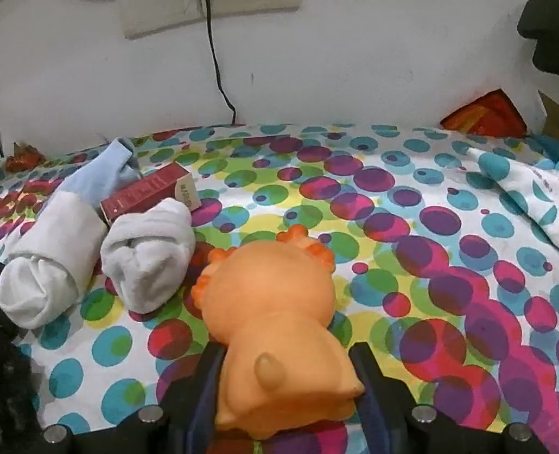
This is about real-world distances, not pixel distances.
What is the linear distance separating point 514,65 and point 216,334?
1.113 feet

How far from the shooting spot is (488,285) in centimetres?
15.3

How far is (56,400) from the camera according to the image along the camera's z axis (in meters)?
0.13

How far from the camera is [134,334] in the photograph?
156 millimetres

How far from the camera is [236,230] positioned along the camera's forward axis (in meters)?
0.21

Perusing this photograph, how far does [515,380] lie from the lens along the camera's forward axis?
110 mm

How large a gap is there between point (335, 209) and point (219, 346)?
0.436 feet

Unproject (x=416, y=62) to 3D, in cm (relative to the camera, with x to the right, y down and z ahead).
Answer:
(12.3, -15.4, 26.0)

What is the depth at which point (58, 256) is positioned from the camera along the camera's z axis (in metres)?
0.15

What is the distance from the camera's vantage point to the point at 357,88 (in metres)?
0.29

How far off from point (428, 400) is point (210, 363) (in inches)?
3.53

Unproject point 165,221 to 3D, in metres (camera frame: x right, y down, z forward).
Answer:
(-0.062, -0.004, 0.173)

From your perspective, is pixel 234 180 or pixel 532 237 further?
pixel 234 180

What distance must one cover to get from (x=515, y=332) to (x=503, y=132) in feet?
0.76

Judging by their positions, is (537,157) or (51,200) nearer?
(51,200)

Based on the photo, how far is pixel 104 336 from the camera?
15.7 cm

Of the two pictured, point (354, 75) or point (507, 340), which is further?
point (354, 75)

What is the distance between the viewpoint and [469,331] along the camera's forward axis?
0.14m

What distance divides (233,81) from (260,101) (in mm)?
33

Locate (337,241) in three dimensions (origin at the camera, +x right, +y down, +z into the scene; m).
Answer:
(0.034, 0.008, 0.192)

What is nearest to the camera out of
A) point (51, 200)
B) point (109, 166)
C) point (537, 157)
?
point (51, 200)

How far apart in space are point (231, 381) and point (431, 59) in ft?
0.99

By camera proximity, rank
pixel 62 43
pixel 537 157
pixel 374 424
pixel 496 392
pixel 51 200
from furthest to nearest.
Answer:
pixel 62 43 → pixel 537 157 → pixel 51 200 → pixel 496 392 → pixel 374 424
